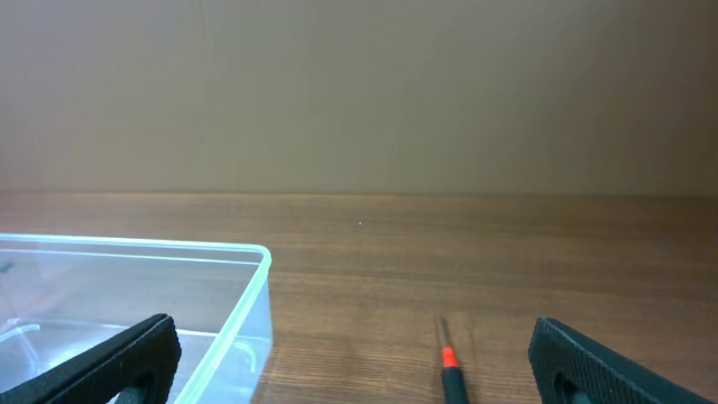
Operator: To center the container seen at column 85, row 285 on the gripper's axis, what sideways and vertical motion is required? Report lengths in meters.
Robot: 0.27m to the left and 0.16m down
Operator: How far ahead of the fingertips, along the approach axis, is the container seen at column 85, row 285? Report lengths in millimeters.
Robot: 222mm
